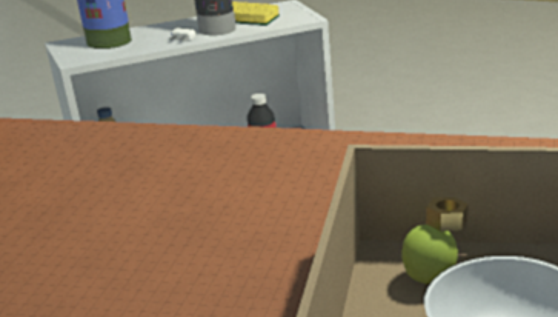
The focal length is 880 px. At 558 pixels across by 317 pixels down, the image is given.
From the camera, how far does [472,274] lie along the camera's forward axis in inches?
33.37

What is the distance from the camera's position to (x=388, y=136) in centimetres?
125.2

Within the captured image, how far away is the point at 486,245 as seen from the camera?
964 mm

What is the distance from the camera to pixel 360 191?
3.191ft

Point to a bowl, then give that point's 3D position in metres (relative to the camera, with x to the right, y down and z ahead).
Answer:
(509, 313), at (0.227, 0.152, 0.837)

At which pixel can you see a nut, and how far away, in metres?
(446, 214), 0.874 metres

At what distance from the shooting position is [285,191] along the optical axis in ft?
3.706

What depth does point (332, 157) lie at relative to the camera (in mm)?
1205

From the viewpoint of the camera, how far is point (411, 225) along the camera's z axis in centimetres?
97.9

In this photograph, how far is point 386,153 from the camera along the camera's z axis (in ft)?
3.101
